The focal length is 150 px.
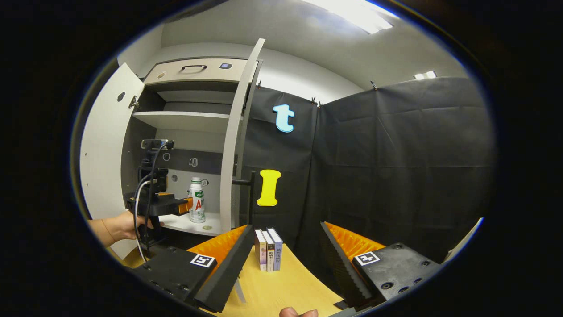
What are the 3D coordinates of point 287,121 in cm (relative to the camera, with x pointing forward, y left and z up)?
(120.5, -5.6, 36.3)

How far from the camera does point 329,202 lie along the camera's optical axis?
0.991 metres

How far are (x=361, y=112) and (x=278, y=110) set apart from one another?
679mm

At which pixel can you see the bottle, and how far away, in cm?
[196,200], 44.6 cm

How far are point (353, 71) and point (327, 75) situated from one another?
0.766 meters

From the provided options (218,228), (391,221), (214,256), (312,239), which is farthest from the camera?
(312,239)

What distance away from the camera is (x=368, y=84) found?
90.10 inches

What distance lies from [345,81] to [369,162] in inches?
88.73

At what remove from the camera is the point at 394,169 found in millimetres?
624

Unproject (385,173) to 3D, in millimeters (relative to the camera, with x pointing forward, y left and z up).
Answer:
(668, -605, -96)

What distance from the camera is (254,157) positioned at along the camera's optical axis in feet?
3.531

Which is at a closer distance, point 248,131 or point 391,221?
point 391,221

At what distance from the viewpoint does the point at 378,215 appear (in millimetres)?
628

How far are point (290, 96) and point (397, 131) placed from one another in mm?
1006

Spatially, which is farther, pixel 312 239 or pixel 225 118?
pixel 312 239

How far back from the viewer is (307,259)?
0.997 m

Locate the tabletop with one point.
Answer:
(283, 287)

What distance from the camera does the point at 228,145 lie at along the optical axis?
0.184 meters

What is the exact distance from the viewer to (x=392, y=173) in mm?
630
